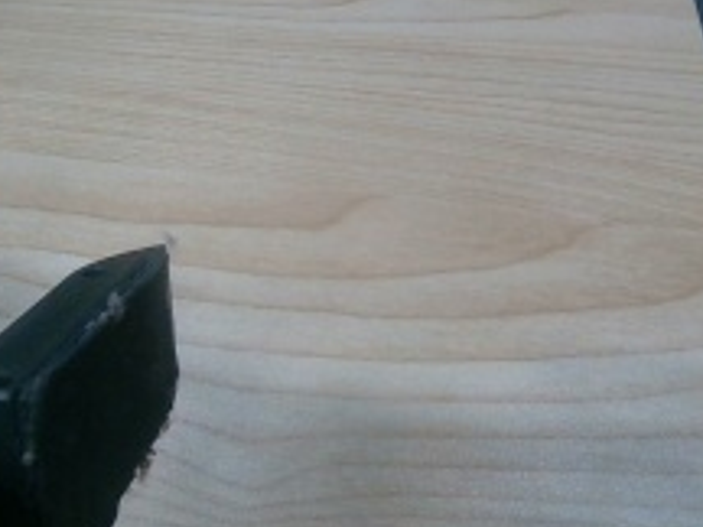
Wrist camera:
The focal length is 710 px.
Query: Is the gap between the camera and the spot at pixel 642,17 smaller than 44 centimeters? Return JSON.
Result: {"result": true}
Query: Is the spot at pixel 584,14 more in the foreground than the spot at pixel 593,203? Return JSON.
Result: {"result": false}
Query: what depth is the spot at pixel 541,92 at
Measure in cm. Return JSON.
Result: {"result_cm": 19.8}
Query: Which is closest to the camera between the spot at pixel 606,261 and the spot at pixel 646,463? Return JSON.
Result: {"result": "spot at pixel 646,463"}
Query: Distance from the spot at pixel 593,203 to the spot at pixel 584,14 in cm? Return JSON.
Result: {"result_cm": 9.0}
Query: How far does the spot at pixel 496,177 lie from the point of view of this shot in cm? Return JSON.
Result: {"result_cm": 17.4}
